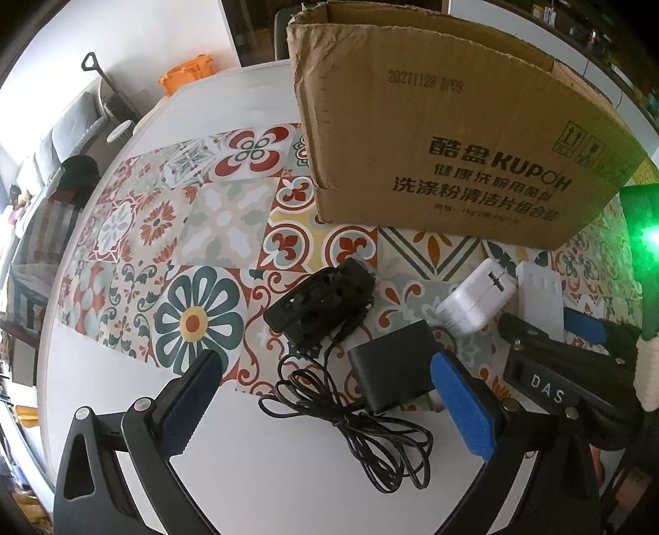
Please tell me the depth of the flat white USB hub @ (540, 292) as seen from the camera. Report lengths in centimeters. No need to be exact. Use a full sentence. The depth of the flat white USB hub @ (540, 292) is 15 centimeters.
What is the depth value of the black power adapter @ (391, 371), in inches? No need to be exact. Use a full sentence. The black power adapter @ (391, 371) lies at roughly 5 inches from the camera.
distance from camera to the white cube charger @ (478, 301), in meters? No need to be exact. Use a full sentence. In camera coordinates, the white cube charger @ (478, 301) has a depth of 0.12 meters.
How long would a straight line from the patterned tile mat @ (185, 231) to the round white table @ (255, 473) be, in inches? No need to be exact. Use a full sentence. The vector from the patterned tile mat @ (185, 231) to the round white table @ (255, 473) has a length of 9 inches.
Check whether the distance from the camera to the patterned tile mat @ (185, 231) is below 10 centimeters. no
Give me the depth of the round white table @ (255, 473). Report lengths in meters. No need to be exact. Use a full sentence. Along the camera's viewing axis, the round white table @ (255, 473) is 0.13 meters out.
